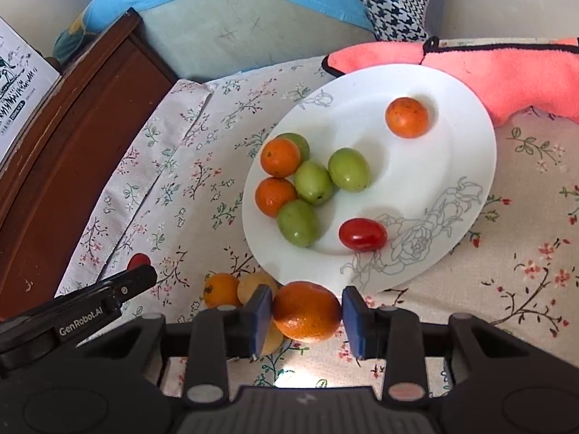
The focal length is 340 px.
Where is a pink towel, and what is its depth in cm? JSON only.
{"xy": [539, 87], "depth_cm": 17.8}
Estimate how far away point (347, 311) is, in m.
0.120
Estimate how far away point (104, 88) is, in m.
0.395
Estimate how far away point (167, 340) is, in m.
0.083
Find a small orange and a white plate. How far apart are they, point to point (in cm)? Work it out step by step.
Small orange: at (308, 311), depth ≈ 13.0 cm
White plate: at (461, 142), depth ≈ 20.9 cm
Difference across the image ≈ 13.5 cm
Depth difference = 20.9 − 13.0 = 7.9 cm
Total distance = √(difference across the image² + depth difference²) = √(13.5² + 7.9²) = 15.6 cm
